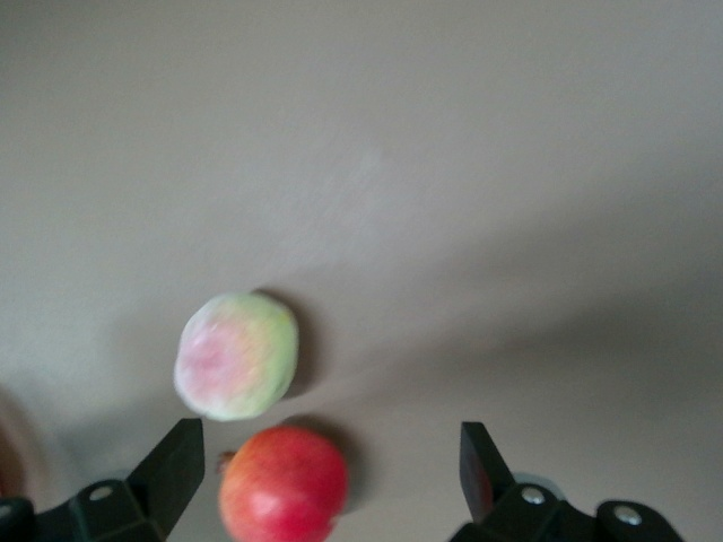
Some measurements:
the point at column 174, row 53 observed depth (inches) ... 12
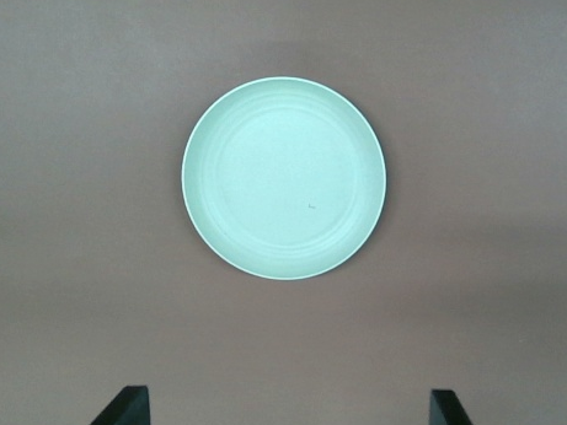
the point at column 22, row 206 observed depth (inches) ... 23
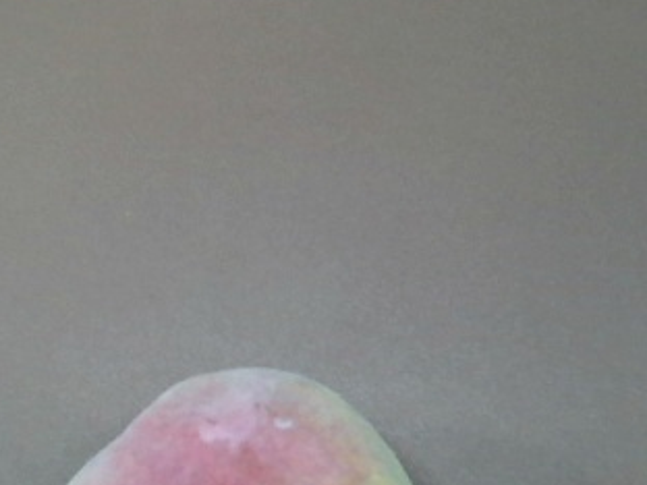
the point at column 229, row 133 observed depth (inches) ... 10
